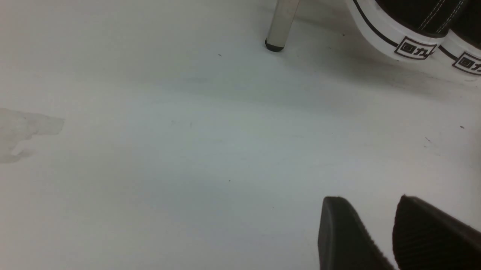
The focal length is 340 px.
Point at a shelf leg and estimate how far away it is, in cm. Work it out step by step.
Pixel: (280, 22)
Opposite edges: (271, 21), (290, 27)
Span in pixels = √((290 − 271)² + (27 − 21)²) = 20 px
Physical span ≈ 2.0 cm
Distance from the camera = focal length × physical span / span in pixels = 340 × 2.0 / 20 = 34.0 cm
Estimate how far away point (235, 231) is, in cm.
22.2
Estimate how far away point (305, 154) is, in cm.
28.7
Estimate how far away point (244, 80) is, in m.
0.334
